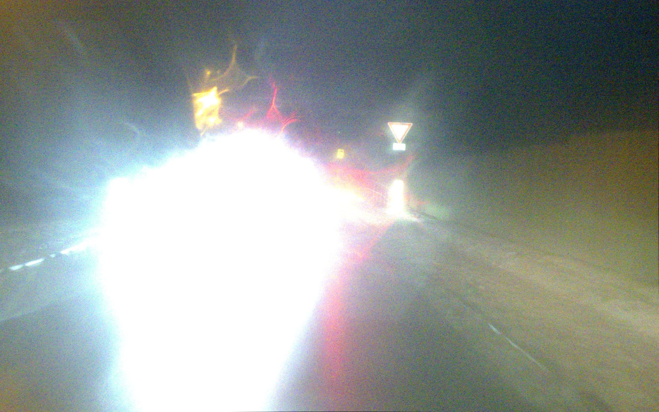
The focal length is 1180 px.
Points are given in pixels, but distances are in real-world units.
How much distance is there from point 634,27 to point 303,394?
39907 mm

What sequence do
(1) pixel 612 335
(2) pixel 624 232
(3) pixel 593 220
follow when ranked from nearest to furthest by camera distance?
(1) pixel 612 335, (2) pixel 624 232, (3) pixel 593 220

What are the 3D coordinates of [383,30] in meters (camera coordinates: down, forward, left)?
(-5.81, 40.05, -1.92)

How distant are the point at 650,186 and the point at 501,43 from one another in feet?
120

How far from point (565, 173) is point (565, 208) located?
0.64 metres

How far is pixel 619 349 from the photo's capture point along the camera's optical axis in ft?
32.9

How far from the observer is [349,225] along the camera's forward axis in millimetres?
25297

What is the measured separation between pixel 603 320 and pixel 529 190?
1249cm

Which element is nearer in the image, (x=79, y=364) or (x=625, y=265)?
(x=79, y=364)

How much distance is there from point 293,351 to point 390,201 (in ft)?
98.5

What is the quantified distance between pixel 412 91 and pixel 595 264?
22889 millimetres

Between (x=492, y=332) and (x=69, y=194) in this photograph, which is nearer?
(x=492, y=332)

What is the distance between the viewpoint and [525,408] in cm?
791

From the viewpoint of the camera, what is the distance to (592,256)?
61.2 ft

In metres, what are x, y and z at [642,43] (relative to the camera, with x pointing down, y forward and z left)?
(-6.10, 45.52, -12.19)

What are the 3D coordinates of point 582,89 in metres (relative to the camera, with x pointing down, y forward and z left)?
(-3.55, 37.35, -8.11)

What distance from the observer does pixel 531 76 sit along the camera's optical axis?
49566mm

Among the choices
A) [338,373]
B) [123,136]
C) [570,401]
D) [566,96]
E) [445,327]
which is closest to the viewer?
[570,401]

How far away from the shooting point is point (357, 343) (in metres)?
10.9

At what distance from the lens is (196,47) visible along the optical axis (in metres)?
68.5

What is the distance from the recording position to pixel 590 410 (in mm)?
7767

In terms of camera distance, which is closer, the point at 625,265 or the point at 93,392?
the point at 93,392

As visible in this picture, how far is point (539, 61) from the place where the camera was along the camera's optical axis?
163 feet
